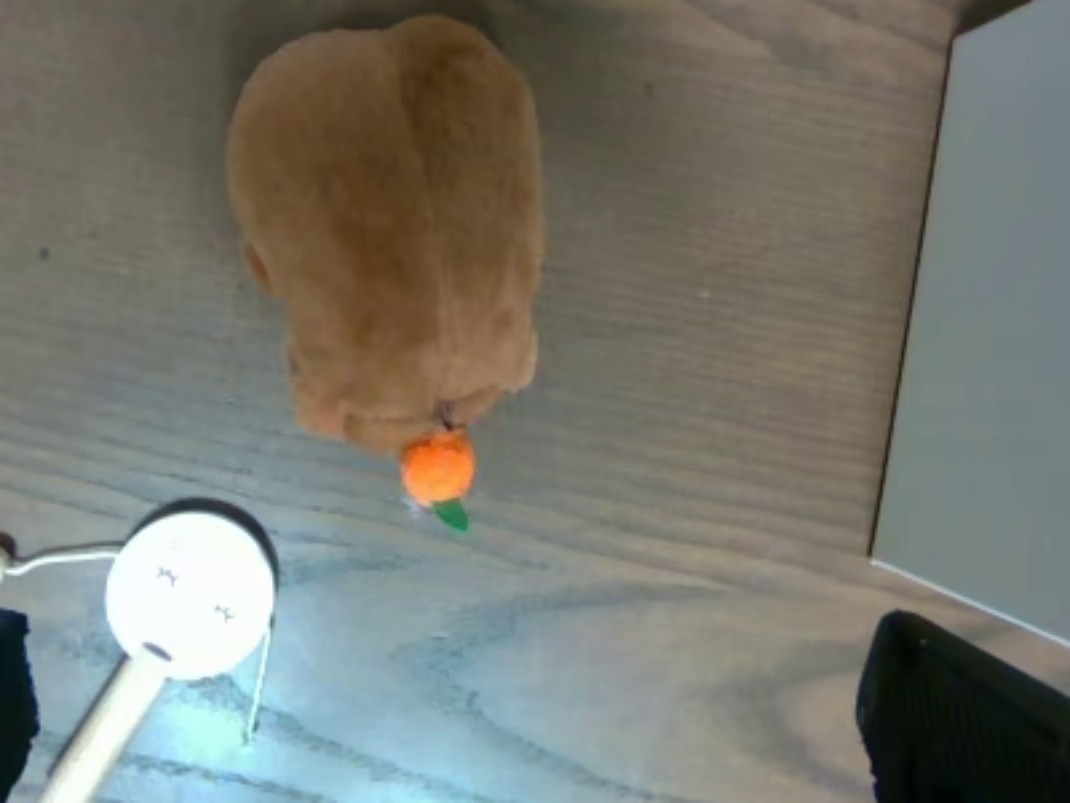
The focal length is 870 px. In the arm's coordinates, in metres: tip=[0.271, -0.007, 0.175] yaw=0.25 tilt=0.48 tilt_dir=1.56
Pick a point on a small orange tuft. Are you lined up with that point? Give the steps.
Small orange tuft: pixel (437, 459)
Going straight down, the gripper lands at: (354, 462)
Error right in the picture ≈ 0.020 m
Error up in the picture ≈ 0.007 m
Picture right, in the arm's axes = (cos(yaw), sin(yaw)) = (cos(0.25), sin(0.25)) = (0.969, 0.247)
Picture up, in the arm's axes = (-sin(yaw), cos(yaw)) = (-0.247, 0.969)
Move = error right × picture right + error up × picture up = 0.020 × (0.969, 0.247) + 0.007 × (-0.247, 0.969) = (0.018, 0.012) m
Goal = tip + move = (0.271, -0.007) + (0.018, 0.012) = (0.289, 0.005) m
Distance to move = √(0.018² + 0.012²) = 0.022 m
Lined up (within 0.02 m)? 0.022 ≥ 0.02, so no
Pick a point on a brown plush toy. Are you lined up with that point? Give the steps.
Brown plush toy: pixel (383, 145)
Going straight down, the gripper lands at: (354, 462)
Error right in the picture ≈ 0.002 m
Error up in the picture ≈ 0.081 m
Picture right, in the arm's axes = (cos(yaw), sin(yaw)) = (cos(0.25), sin(0.25)) = (0.969, 0.247)
Picture up, in the arm's axes = (-sin(yaw), cos(yaw)) = (-0.247, 0.969)
Move = error right × picture right + error up × picture up = 0.002 × (0.969, 0.247) + 0.081 × (-0.247, 0.969) = (-0.018, 0.079) m
Goal = tip + move = (0.271, -0.007) + (-0.018, 0.079) = (0.253, 0.072) m
Distance to move = √((-0.018)² + 0.079²) = 0.081 m
Lined up (within 0.02 m)? 0.081 ≥ 0.02, so no
